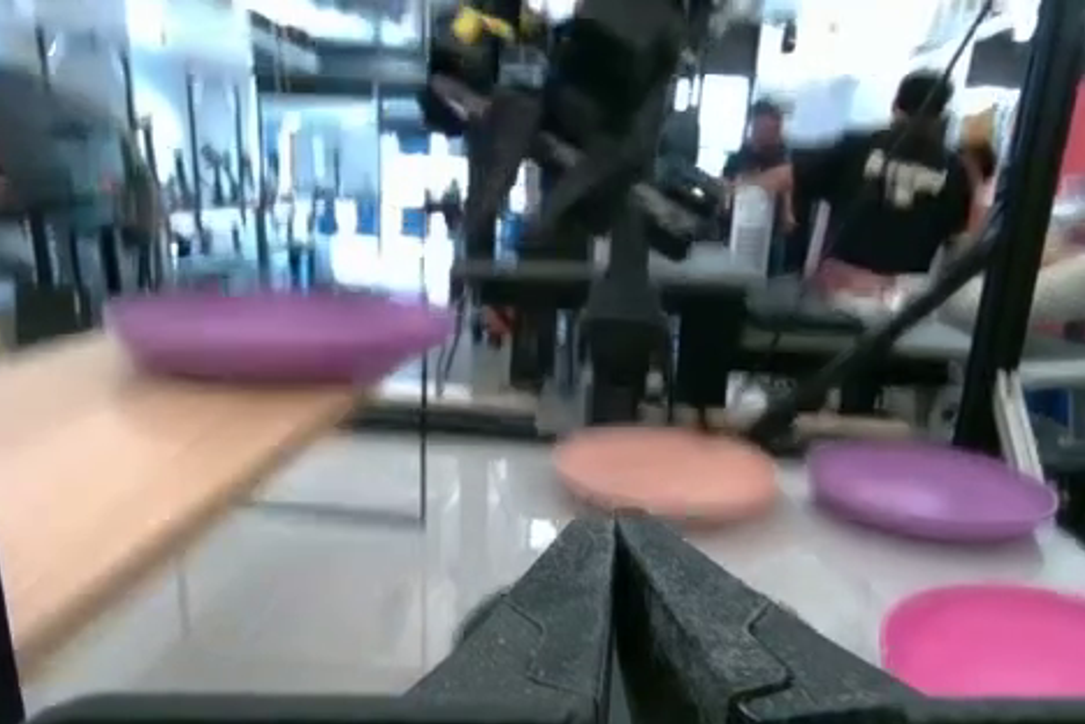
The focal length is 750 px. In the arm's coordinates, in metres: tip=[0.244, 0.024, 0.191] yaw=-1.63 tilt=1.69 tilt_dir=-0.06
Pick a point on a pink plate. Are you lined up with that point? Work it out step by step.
Pink plate: pixel (1014, 641)
Going straight down, the gripper lands: below the image
Offset right in the image ~ 0.263 m
Offset up in the image ~ 0.288 m
Image right, in the arm's axes = (cos(yaw), sin(yaw)) = (cos(-1.63), sin(-1.63)) = (-0.059, -0.998)
Image up, in the arm's axes = (-sin(yaw), cos(yaw)) = (0.998, -0.059)
Move = offset right * image right + offset up * image up = 0.263 * (-0.059, -0.998) + 0.288 * (0.998, -0.059) = (0.272, -0.279) m
Target = tip + move = (0.244, 0.024) + (0.272, -0.279) = (0.516, -0.255) m
Length of the move = sqrt(0.272**2 + (-0.279)**2) = 0.390 m
Lined up (within 0.02 m)? 0.390 >= 0.02, so no
